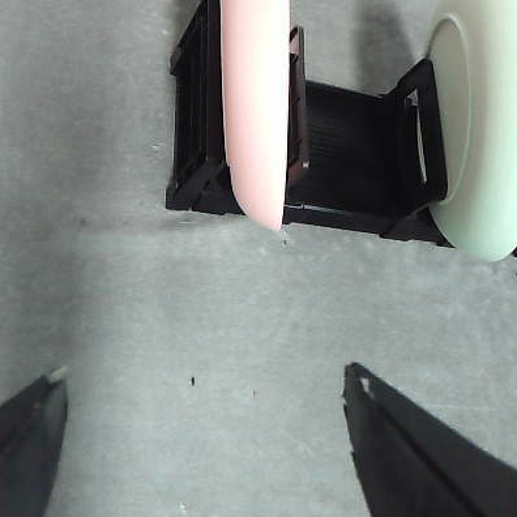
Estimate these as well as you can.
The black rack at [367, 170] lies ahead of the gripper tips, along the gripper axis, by 35.1 centimeters.
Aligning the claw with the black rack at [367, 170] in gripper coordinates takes 12.5 centimeters to the right and 3.9 centimeters down.
